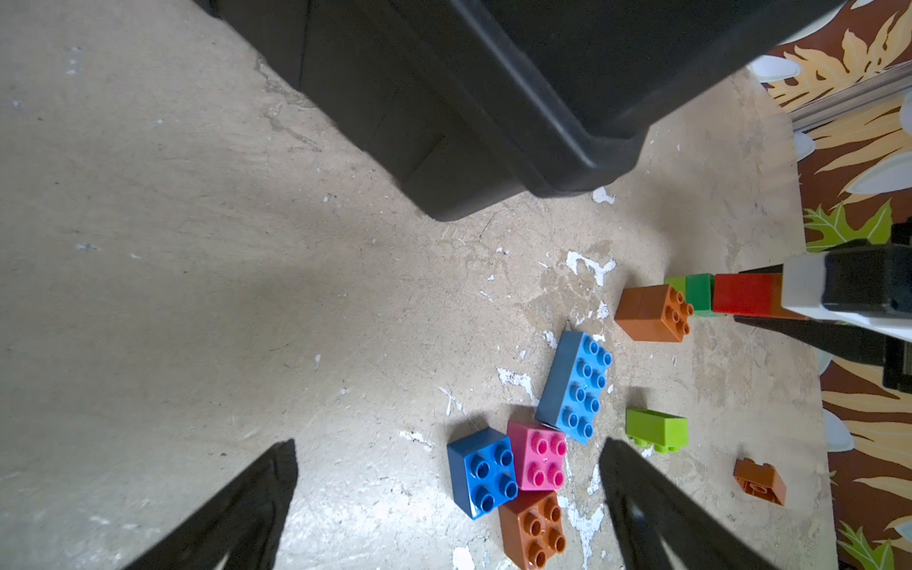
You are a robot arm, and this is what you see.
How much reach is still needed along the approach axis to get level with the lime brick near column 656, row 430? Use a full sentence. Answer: Only counting the approach direction, the lime brick near column 656, row 430 is forward of the fingertip plane by 10.6 cm.
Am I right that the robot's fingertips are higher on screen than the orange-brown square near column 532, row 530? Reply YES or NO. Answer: YES.
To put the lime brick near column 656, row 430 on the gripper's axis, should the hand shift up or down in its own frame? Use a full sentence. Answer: To aim directly at the lime brick near column 656, row 430, the end effector must shift, in its own frame, down.
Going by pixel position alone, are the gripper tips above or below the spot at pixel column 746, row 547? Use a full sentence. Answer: The gripper tips appear above the spot at pixel column 746, row 547 in the frame.
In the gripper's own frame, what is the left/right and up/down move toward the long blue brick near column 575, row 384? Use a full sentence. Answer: To line the gripper up with the long blue brick near column 575, row 384 in its own frame, it should move 8.2 cm right and 6.7 cm down.
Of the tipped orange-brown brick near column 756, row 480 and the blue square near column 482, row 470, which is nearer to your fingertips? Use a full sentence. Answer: Of the tipped orange-brown brick near column 756, row 480 and the blue square near column 482, row 470, the one the claw is nearest to is the blue square.
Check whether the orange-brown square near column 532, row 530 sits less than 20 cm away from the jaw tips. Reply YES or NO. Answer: YES
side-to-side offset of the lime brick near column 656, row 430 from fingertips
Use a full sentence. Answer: The lateral offset of the lime brick near column 656, row 430 from the gripper fingertips is 15.5 cm right.
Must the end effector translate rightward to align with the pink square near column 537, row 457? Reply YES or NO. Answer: YES
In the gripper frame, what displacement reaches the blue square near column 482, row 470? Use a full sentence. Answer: The hand-frame displacement from the fingertips to the blue square near column 482, row 470 is 1.6 cm right, 7.6 cm down and 4.8 cm forward.
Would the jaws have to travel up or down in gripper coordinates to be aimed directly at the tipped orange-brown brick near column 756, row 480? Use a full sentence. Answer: In gripper coordinates, the vertical direction toward the tipped orange-brown brick near column 756, row 480 is down.
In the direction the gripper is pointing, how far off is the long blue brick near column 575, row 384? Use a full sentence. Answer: The forward distance from the fingertips along the approach axis to the long blue brick near column 575, row 384 is 9.9 cm.
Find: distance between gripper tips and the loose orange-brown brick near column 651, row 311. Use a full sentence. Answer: The loose orange-brown brick near column 651, row 311 is located 22.0 cm from the end effector's fingertips.
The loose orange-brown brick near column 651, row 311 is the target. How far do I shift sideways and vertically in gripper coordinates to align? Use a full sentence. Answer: The alignment correction needed for the loose orange-brown brick near column 651, row 311 in the gripper's frame is 15.5 cm right and 4.5 cm down.
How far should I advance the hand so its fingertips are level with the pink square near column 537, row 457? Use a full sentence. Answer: Looking down the gripper's axis, the fingertips are behind the pink square near column 537, row 457 by 6.3 cm.
